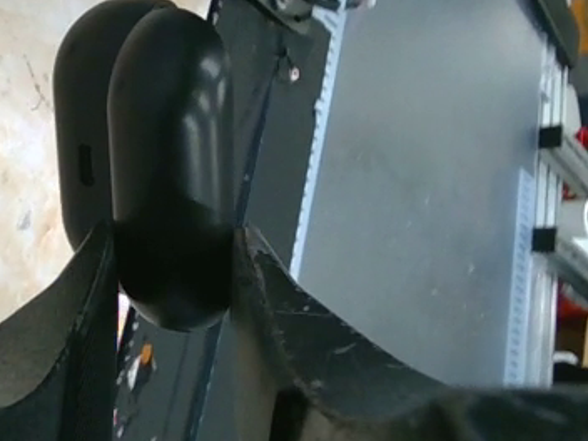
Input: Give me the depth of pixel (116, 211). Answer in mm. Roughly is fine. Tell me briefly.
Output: Somewhere near 136 mm.
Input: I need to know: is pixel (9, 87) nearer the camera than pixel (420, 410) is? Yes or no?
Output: no
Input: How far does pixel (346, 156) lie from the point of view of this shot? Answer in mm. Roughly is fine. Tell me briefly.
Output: Roughly 562 mm.
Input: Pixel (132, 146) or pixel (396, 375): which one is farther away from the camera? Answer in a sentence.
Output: The more distant is pixel (132, 146).
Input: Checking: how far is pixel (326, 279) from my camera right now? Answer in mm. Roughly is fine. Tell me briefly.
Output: Somewhere near 532 mm.
